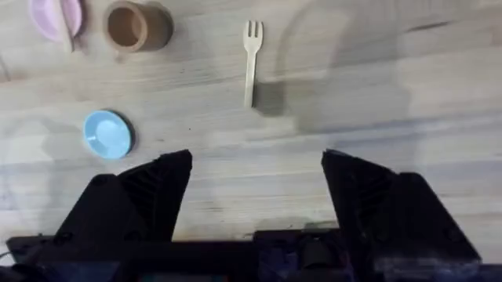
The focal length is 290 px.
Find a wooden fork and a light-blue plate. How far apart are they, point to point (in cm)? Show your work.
Wooden fork: pixel (251, 58), depth ≈ 37.7 cm
Light-blue plate: pixel (109, 134), depth ≈ 44.9 cm
Gap in the image plane ≈ 24.4 cm
Depth gap = 44.9 − 37.7 = 7.2 cm
Distance = √(gap in the image plane² + depth gap²) = √(24.4² + 7.2²) = 25.4 cm
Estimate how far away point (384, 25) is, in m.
0.344
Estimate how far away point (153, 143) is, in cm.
44.7
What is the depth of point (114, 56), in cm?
41.2
